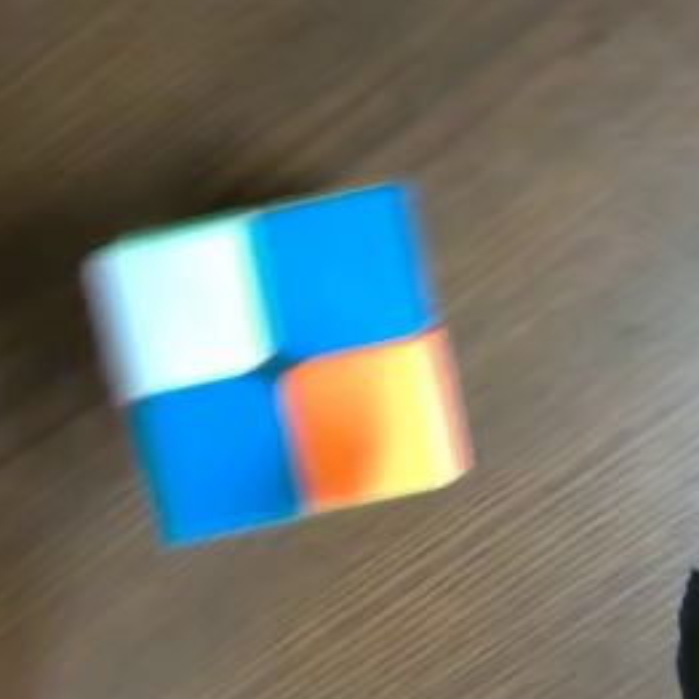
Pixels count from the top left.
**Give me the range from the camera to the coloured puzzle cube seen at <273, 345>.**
13.9cm

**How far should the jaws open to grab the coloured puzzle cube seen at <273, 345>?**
5.3cm

